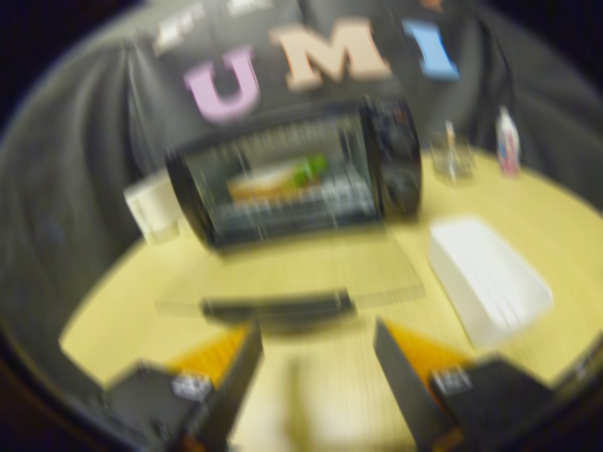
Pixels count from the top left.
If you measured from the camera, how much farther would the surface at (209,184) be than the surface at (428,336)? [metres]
0.200 m
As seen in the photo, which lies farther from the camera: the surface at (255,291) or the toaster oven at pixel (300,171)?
the toaster oven at pixel (300,171)
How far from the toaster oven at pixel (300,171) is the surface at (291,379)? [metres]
0.289 m
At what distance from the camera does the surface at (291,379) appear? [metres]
0.143 m
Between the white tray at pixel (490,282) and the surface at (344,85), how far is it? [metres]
0.742 m
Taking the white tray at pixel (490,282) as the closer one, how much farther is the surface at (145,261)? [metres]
0.297 m
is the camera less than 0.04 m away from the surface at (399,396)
no
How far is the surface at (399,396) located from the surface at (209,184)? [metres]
0.378 m
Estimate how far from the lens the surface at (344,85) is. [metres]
0.597 m
